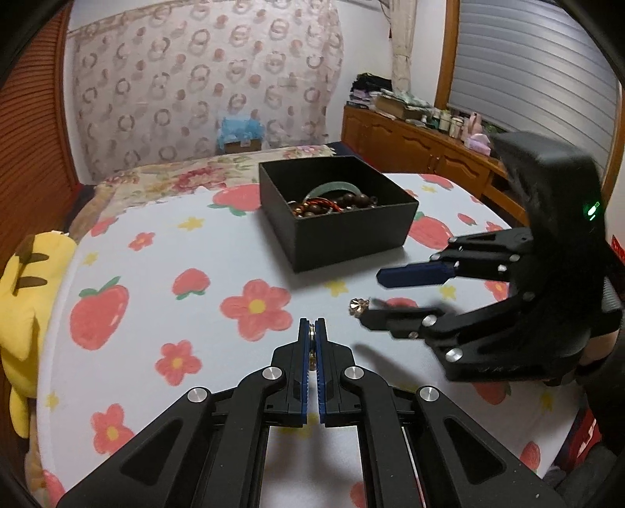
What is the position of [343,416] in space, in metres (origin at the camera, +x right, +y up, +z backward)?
(0.010, -0.047, -0.065)

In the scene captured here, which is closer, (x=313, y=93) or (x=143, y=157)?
(x=143, y=157)

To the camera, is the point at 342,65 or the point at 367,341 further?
the point at 342,65

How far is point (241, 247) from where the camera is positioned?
0.758 feet

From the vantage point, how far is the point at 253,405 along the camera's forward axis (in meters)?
0.062

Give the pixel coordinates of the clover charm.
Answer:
(358, 306)

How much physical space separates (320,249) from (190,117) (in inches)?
78.11

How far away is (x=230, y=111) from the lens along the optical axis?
1598 millimetres

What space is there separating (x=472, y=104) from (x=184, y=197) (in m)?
2.009

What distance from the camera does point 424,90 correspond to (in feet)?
4.856

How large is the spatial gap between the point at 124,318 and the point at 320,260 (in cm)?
18.4

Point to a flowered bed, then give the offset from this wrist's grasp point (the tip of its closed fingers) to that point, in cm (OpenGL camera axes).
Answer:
(175,176), offset (-68.7, 48.9, -88.1)

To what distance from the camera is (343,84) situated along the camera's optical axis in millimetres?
1760

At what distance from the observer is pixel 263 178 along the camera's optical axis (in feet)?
0.785

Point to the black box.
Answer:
(351, 234)

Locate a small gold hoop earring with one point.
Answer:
[311, 335]

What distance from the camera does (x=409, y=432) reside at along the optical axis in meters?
0.061

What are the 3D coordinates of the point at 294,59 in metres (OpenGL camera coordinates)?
(-0.146, 1.713, -1.439)

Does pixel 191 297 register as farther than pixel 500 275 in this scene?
Yes

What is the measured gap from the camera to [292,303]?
0.188m

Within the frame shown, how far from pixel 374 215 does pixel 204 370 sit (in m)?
0.179

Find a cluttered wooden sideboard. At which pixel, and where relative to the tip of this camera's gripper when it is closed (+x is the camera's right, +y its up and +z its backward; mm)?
(422, 141), offset (732, 864, -1193)

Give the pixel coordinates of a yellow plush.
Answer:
(27,296)
